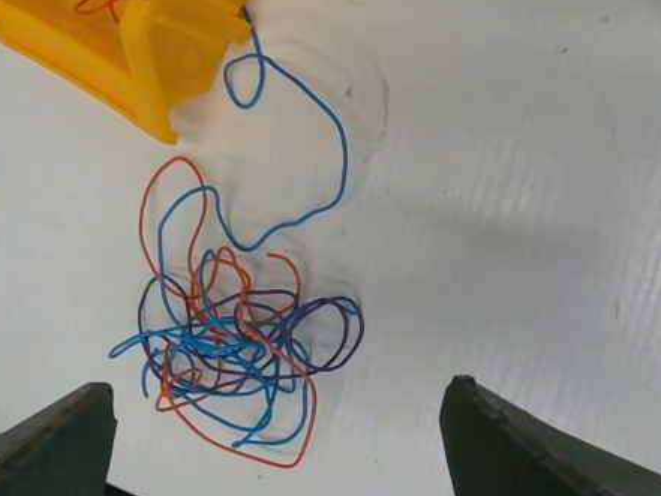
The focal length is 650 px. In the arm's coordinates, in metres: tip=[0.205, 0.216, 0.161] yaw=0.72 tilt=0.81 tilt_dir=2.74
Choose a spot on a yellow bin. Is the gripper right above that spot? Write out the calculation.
Yellow bin: pixel (143, 59)
Where the gripper would land: (421, 301)
Error right in the picture ~ -0.093 m
Error up in the picture ~ 0.096 m
Picture right, in the arm's axes = (cos(yaw), sin(yaw)) = (cos(0.72), sin(0.72)) = (0.752, 0.659)
Picture up, in the arm's axes = (-sin(yaw), cos(yaw)) = (-0.659, 0.752)
Move = error right * picture right + error up * picture up = -0.093 * (0.752, 0.659) + 0.096 * (-0.659, 0.752) = (-0.133, 0.011) m
New position = tip + move = (0.205, 0.216) + (-0.133, 0.011) = (0.072, 0.227) m
Distance to move = sqrt((-0.133)**2 + 0.011**2) = 0.133 m
Lined up (within 0.02 m)? 0.133 >= 0.02, so no
